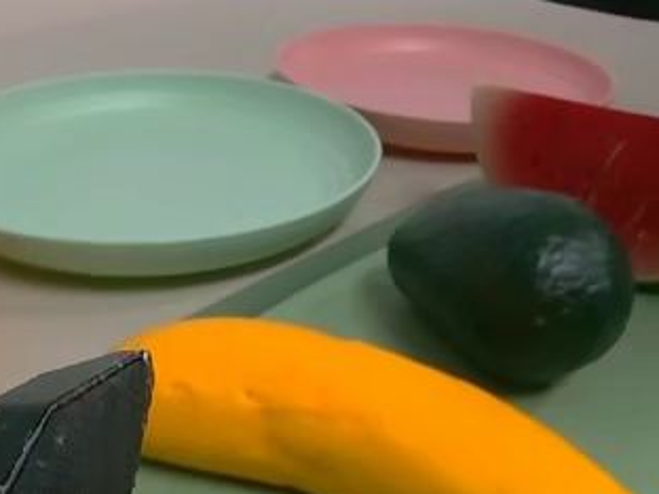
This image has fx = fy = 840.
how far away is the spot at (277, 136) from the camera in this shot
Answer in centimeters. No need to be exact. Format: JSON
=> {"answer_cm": 41}
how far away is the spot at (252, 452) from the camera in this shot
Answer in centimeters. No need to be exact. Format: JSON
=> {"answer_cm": 19}
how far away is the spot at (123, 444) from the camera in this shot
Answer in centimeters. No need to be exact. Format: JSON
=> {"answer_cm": 9}
